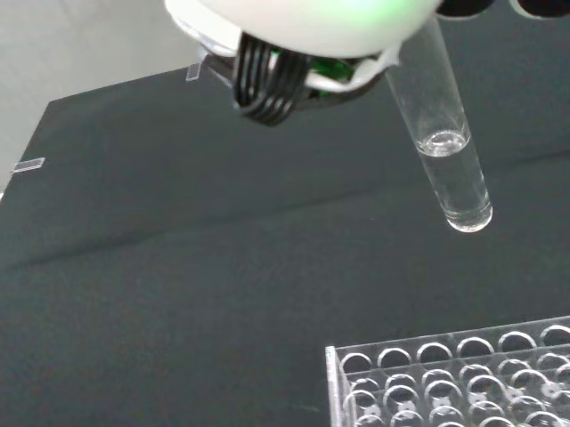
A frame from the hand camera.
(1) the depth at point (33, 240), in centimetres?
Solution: About 62.6 centimetres
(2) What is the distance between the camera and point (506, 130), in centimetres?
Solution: About 54.8 centimetres
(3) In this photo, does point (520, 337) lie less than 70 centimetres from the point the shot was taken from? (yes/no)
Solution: Yes
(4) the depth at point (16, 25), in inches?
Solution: About 33.3 inches
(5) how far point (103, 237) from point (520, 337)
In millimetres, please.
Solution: About 426 millimetres
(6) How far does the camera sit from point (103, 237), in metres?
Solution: About 0.597 metres
